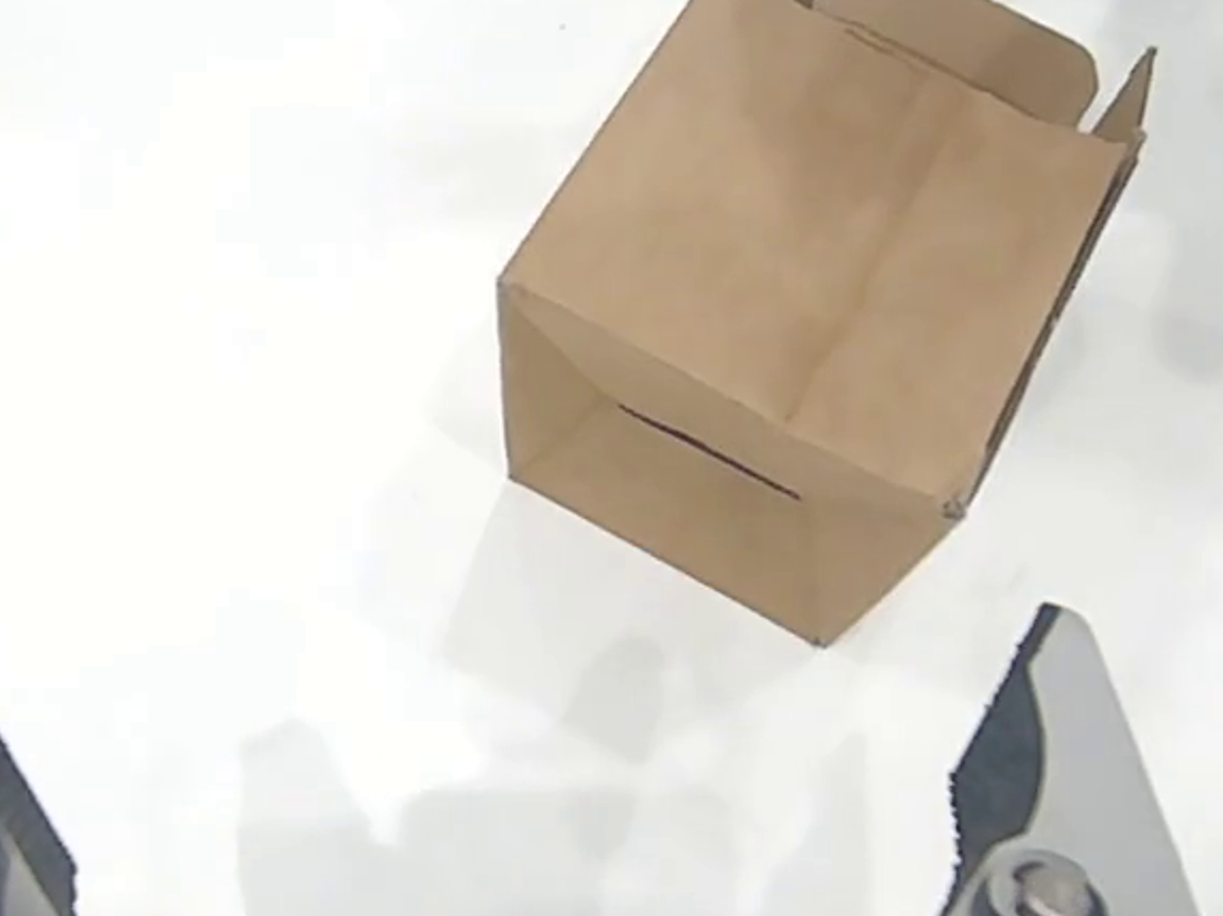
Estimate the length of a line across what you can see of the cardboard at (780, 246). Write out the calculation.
True span ≈ 7.8 cm
Endpoints: (588, 150), (1029, 370)
Span in pixels = √((1029 - 588)² + (370 - 150)²) = 493 px
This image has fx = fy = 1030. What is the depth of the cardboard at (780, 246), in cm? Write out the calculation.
Depth = focal length × true span / span in pixels = 1030 × 7.8 / 493 = 16.3 cm
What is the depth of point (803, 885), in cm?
20.6
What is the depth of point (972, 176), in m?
0.17
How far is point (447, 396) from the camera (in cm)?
24.5
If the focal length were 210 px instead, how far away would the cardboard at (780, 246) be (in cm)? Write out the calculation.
Depth = focal length × true span / span in pixels = 210 × 7.8 / 493 = 3.3 cm
